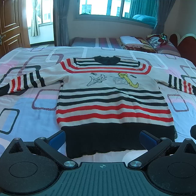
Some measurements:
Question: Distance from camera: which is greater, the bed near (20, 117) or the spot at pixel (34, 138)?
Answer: the bed near (20, 117)

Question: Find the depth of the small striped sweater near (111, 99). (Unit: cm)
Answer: approx. 40.0 centimeters

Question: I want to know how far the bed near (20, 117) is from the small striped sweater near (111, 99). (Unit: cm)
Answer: approx. 33.8 centimeters

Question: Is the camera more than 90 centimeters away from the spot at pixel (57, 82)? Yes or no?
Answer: no

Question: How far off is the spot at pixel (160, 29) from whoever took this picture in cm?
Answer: approx. 173.7 centimeters

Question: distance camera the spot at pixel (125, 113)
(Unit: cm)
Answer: approx. 35.2 centimeters

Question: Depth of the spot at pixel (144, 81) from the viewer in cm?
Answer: approx. 50.4 centimeters

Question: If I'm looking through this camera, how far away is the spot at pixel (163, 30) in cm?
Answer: approx. 173.9 centimeters

